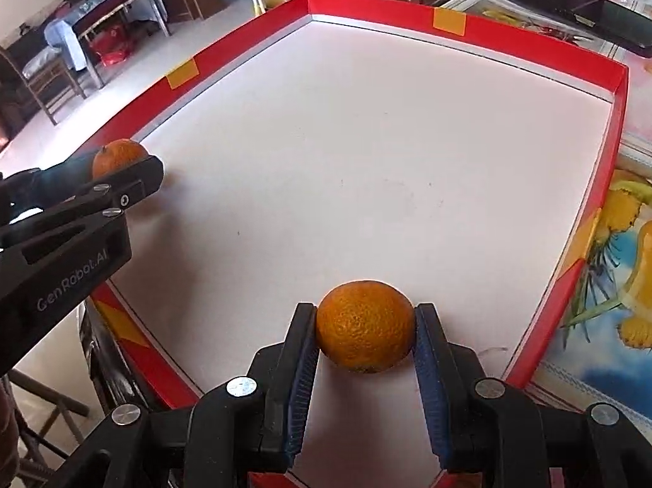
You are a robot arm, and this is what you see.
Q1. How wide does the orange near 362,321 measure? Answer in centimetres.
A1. Looks like 2.8 cm.

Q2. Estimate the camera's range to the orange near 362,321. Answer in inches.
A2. 4.1 in.

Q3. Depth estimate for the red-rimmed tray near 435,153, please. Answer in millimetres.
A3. I'd estimate 186 mm.

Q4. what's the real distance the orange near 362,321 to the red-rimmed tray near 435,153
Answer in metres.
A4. About 0.107 m.

